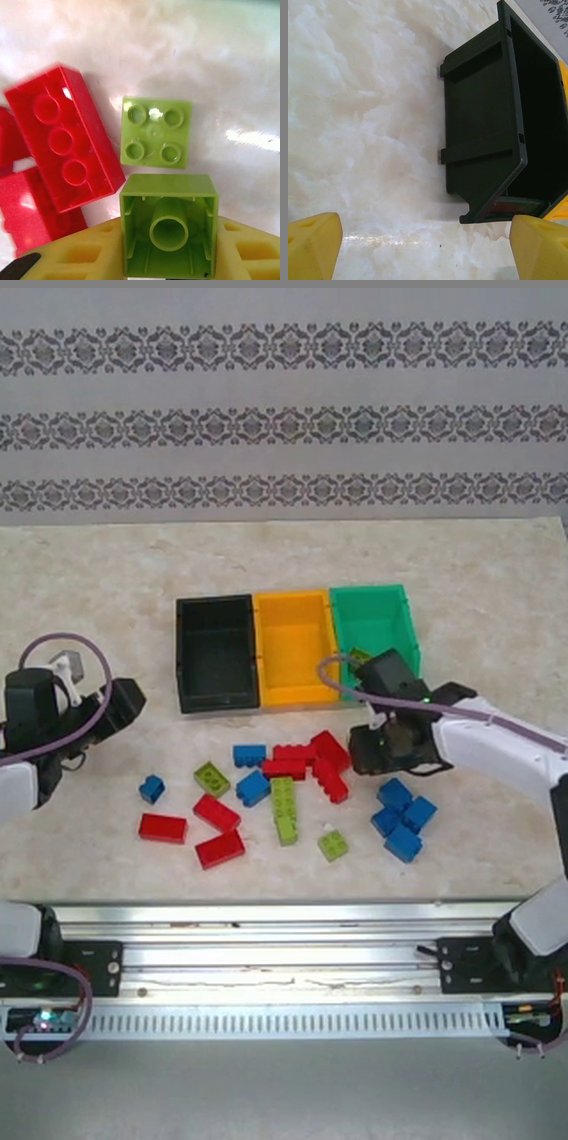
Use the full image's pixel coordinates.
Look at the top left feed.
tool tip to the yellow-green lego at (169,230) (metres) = 0.009
